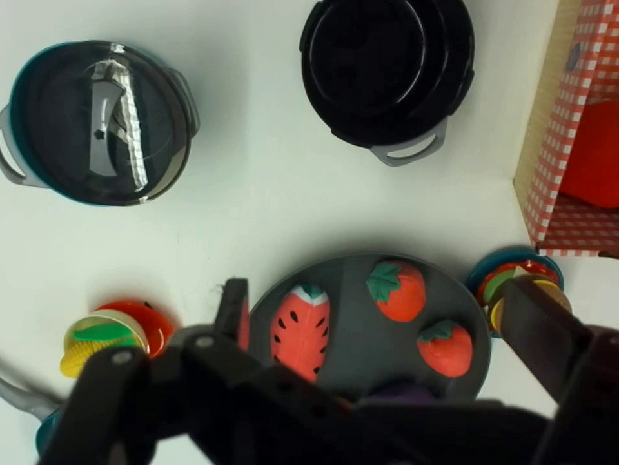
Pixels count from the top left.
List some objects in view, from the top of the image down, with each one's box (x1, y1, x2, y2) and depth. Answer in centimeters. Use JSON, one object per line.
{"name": "black pot", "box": [300, 0, 474, 166], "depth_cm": 38.5}
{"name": "blue bowl", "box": [465, 247, 564, 294], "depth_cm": 44.6}
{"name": "dark gray oval tray", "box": [250, 254, 491, 400], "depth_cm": 48.7}
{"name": "watermelon slice toy", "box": [366, 261, 426, 322], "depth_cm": 41.2}
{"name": "watermelon slice toy", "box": [270, 284, 330, 383], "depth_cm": 42.2}
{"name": "red strawberry toy", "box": [417, 320, 473, 378], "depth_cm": 44.1}

